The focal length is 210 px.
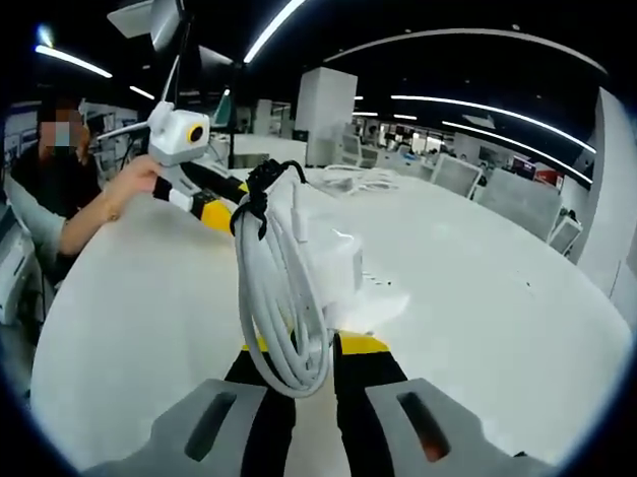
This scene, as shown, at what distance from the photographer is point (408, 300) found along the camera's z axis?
18.3cm

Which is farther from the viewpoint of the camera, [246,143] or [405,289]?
[246,143]

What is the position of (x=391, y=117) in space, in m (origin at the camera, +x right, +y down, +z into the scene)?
(1.818, -3.012, 4.512)

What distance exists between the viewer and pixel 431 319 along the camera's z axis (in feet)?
0.54

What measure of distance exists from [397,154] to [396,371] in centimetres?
302.5

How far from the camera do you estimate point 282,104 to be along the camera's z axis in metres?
4.74

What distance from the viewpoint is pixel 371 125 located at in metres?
4.77

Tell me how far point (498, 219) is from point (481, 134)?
462.9 cm

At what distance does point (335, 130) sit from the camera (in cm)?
433.0

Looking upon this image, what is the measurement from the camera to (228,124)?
1.42 meters

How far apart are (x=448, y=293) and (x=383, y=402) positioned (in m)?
0.19

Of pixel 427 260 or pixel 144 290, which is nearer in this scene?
pixel 144 290

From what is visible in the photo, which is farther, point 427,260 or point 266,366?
point 427,260

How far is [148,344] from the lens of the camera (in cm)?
10.4

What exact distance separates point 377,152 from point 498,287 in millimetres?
3114

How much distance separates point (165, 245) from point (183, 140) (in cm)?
13.1

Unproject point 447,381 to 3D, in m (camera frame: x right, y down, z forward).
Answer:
(0.093, 0.102, 0.108)

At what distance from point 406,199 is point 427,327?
1.414 feet

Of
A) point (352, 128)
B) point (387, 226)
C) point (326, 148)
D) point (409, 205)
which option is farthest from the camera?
point (326, 148)

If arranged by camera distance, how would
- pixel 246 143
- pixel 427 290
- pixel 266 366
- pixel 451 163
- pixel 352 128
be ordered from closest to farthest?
pixel 266 366
pixel 427 290
pixel 451 163
pixel 246 143
pixel 352 128

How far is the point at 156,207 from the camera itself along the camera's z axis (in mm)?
305

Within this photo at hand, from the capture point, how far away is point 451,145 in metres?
3.92

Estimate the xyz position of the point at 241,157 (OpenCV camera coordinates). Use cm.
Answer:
(-74.0, -77.6, 187.2)
